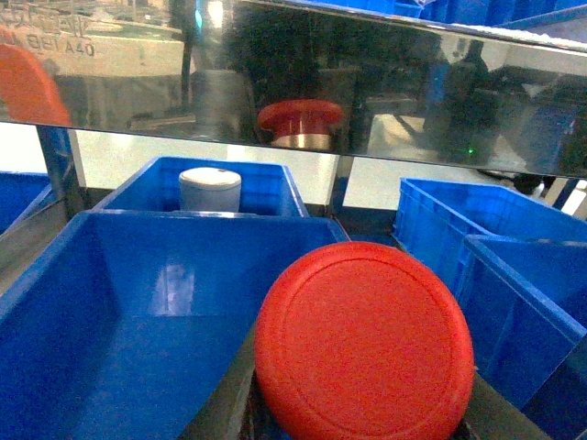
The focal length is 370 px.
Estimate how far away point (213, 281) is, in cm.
56.8
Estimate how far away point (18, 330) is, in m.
0.323
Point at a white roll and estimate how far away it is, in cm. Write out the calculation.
Position in the image: (209, 189)
Edges: (179, 188), (240, 190)
Span in pixels = sqrt((240 - 179)**2 + (190 - 188)**2) = 61 px
Actual span ~ 13.7 cm
Depth = focal length * actual span / span in pixels = 370 * 13.7 / 61 = 83.1 cm
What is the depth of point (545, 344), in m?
0.429
